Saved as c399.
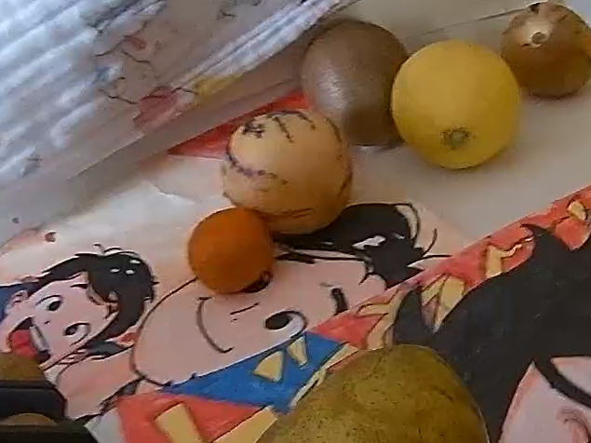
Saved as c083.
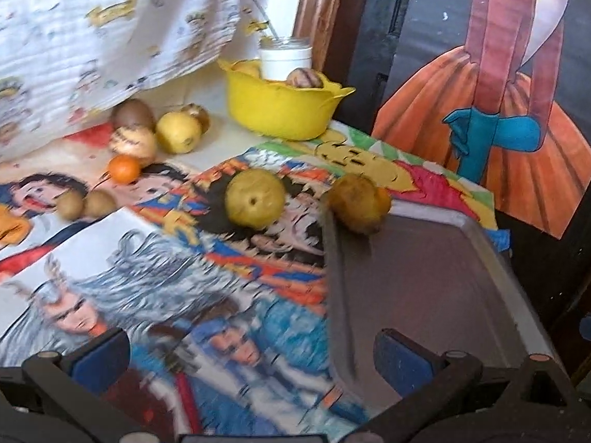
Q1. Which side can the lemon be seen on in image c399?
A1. right

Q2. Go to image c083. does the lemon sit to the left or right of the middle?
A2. left

